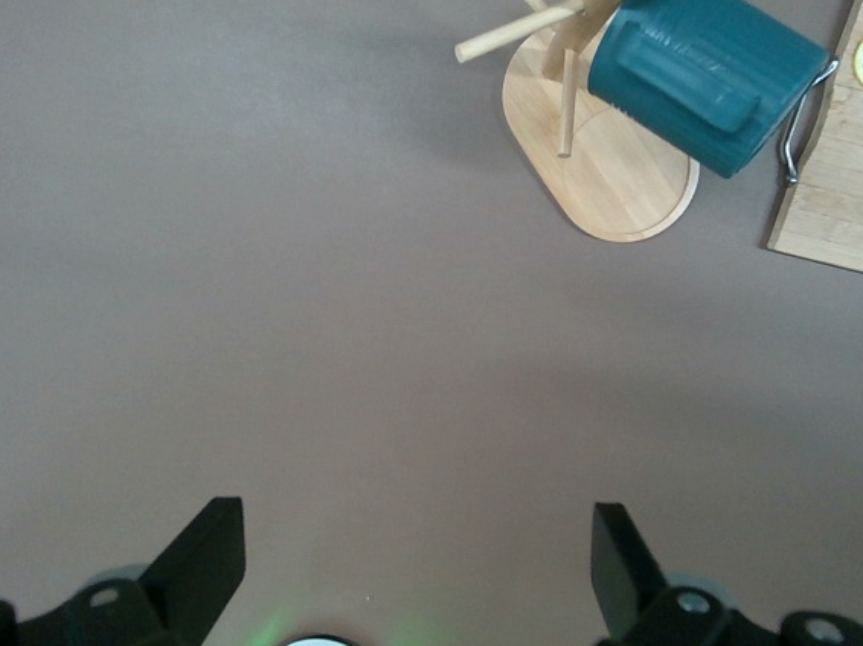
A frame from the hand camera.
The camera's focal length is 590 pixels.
| the cup at x=696, y=63 camera range | 28.3 cm |
| fingers-to-cup at x=696, y=63 vertical offset, gripper frame | up 17.2 cm |
| the cup at x=696, y=63 horizontal offset from tool tip | right 12.6 cm |
